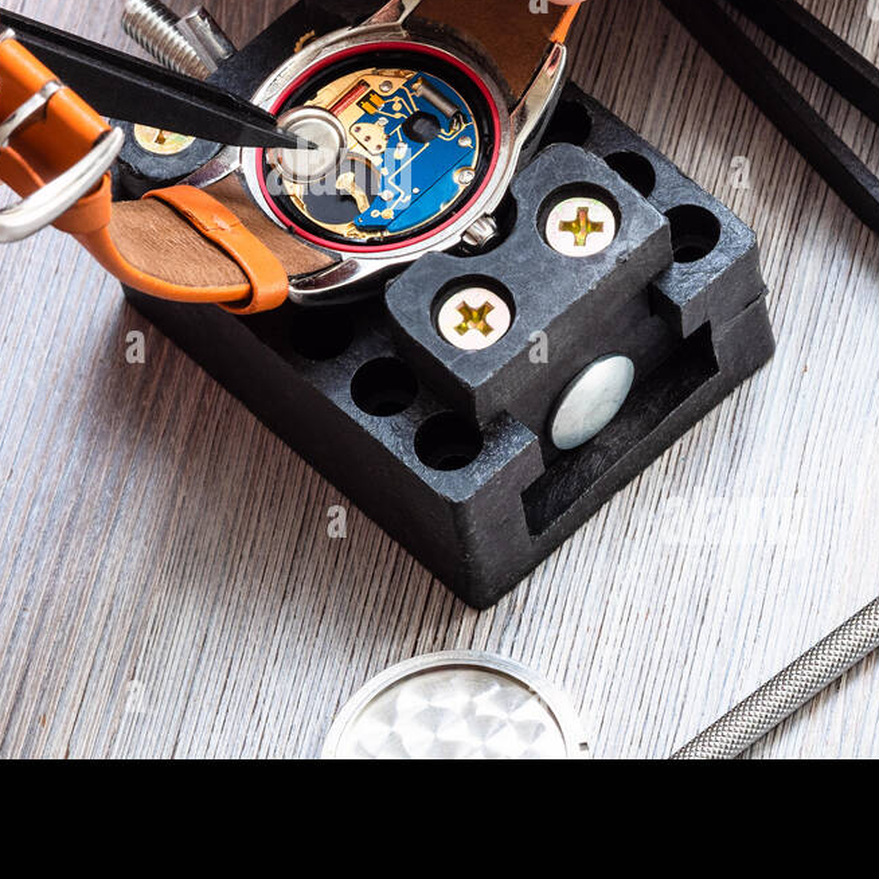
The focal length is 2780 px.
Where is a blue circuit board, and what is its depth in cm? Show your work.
Pixel: (393, 153)
Edge pixels: (346, 237), (437, 77)
Size in pixels = sqrt((437 - 346)^2 + (237 - 77)^2) = 184 px
Real size ≈ 2.2 cm
Depth = focal length * real size / size in pixels = 2780 * 2.2 / 184 = 33.2 cm
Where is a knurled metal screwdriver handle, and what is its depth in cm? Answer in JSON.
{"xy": [840, 648], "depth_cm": 32.5}
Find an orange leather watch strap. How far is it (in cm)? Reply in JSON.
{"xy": [131, 229], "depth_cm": 31.1}
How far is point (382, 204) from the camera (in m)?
0.328
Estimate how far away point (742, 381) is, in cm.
34.4
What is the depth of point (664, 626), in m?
0.334
